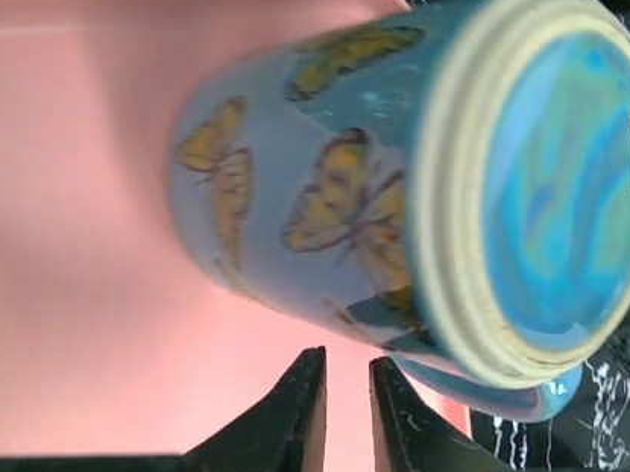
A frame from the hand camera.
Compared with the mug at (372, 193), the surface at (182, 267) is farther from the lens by 8.4 centimeters.
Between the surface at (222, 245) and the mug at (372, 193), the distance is 6.3 centimeters.
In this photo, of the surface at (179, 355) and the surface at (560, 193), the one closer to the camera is the surface at (560, 193).
